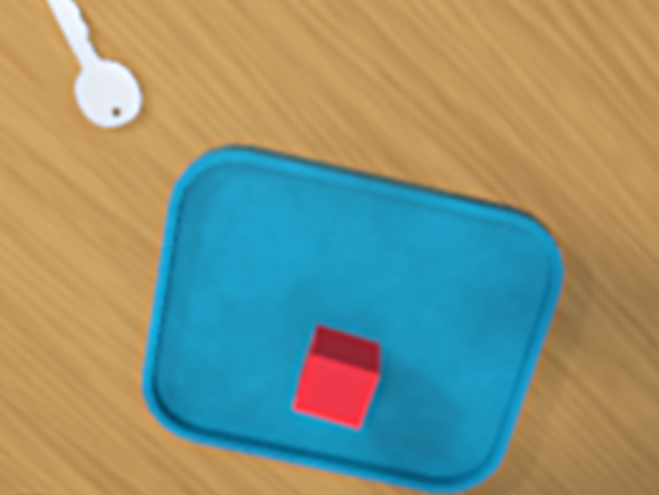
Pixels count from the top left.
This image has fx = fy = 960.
The range from the camera to the key seen at <99, 74> is 37.6cm.
The camera is separated from the block seen at <338, 376> by 38.4cm.
The tray seen at <357, 275> is at a depth of 39.9cm.
The surface at <572, 260> sits 39.3cm from the camera.
From the viewpoint of this photo, the surface at <184, 20> is 37.0cm away.
The camera is separated from the surface at <647, 58> by 36.3cm.
Seen from the camera, the surface at <93, 93> lies at a depth of 37.9cm.
